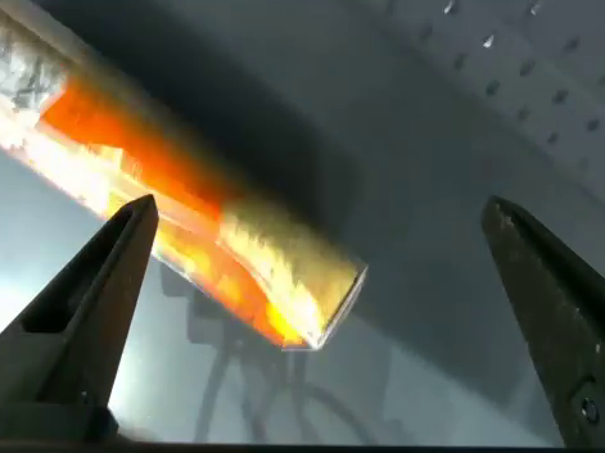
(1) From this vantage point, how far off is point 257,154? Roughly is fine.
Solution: 22 centimeters
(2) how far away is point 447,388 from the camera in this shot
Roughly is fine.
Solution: 24 centimeters
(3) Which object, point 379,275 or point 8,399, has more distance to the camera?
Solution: Point 379,275
